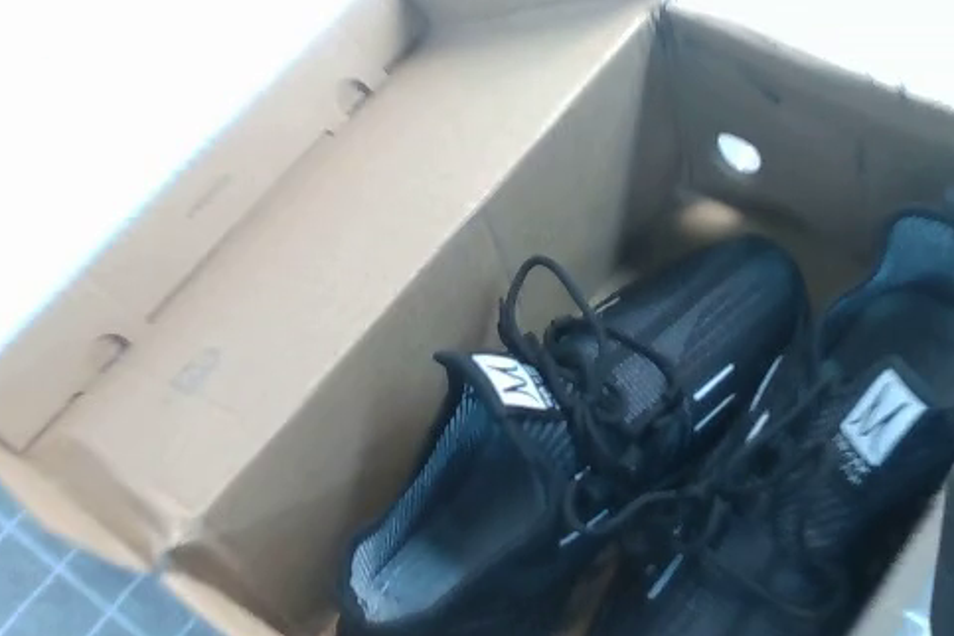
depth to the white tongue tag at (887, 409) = 0.42 meters
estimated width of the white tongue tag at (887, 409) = 0.03 meters
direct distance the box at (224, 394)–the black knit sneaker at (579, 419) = 0.15 meters
